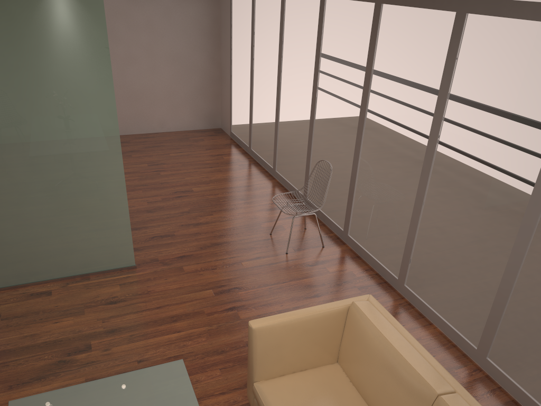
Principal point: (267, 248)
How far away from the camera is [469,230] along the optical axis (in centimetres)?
350

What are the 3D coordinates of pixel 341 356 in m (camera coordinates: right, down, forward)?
(0.48, 0.69, 3.00)

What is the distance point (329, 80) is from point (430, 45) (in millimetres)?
1571

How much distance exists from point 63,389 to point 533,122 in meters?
3.18

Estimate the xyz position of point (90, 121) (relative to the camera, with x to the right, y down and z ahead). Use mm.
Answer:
(-1452, -1041, 3826)

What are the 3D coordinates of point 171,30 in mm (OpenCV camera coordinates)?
(-1602, -3654, 7822)

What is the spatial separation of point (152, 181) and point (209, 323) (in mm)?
3269

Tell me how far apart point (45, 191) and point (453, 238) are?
3387 mm

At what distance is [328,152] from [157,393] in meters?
3.55

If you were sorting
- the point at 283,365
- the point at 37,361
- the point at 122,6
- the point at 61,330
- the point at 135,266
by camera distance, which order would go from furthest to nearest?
the point at 122,6, the point at 135,266, the point at 61,330, the point at 37,361, the point at 283,365

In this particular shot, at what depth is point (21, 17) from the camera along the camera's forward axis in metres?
3.32

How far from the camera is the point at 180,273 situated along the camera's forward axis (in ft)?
15.0

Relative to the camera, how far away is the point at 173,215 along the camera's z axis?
5.67 meters

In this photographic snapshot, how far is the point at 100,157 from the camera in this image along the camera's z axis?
4.00 m

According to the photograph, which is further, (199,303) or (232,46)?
(232,46)

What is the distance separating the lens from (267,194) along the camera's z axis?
20.8 ft

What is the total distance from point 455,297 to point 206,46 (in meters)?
6.43

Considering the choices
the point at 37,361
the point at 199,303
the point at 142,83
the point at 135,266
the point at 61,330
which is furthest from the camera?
the point at 142,83

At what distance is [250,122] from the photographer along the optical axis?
740 centimetres

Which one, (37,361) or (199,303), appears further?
(199,303)

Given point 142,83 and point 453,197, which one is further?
point 142,83

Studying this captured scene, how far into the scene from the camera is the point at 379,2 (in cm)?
403

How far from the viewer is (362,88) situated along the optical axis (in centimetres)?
448
